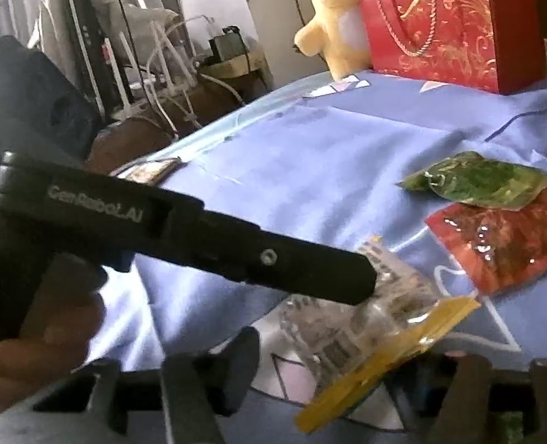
depth reading for the spot at pixel (321, 201) = 28.2 cm
distance to the spot at pixel (78, 325) minus distance to the spot at pixel (308, 252) = 3.0 cm
straight-line distance the spot at pixel (321, 201) to the spot at pixel (388, 223) = 6.2 cm
nearest to cam (the spot at pixel (447, 90)|the spot at pixel (124, 160)) = the spot at pixel (447, 90)
lens-to-spot at pixel (388, 223) distance = 23.1 cm
camera depth of the spot at pixel (417, 58) = 45.2 cm
